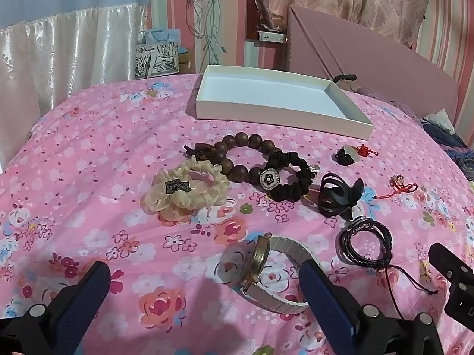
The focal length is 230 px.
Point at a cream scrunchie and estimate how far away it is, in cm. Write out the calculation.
Location: (188, 190)
Edge pixels: (144, 203), (222, 174)
Apparent size = sqrt((222 - 144)^2 + (203 - 174)^2) = 83 px
Actual size ≈ 8.8 cm
Depth = focal length * actual size / apparent size = 230 * 8.8 / 83 = 24.4 cm
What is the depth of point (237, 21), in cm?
101.7
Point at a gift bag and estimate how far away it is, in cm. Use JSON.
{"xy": [156, 58], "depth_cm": 81.5}
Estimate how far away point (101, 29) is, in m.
0.537
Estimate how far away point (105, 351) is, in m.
0.136
